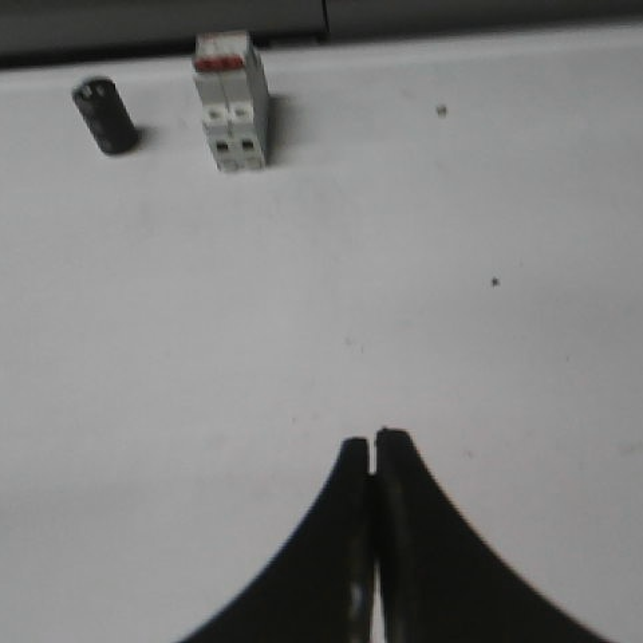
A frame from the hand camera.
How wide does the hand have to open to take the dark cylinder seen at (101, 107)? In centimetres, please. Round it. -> 3
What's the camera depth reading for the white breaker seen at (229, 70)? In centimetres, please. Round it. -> 43
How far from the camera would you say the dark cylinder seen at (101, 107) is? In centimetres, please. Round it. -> 46
